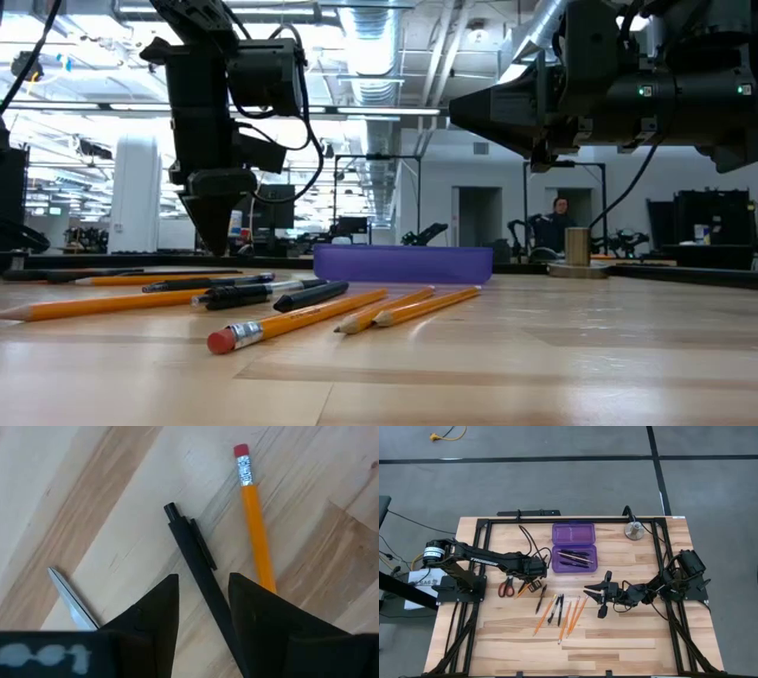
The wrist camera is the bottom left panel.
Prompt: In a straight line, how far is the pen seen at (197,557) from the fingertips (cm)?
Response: 2.3

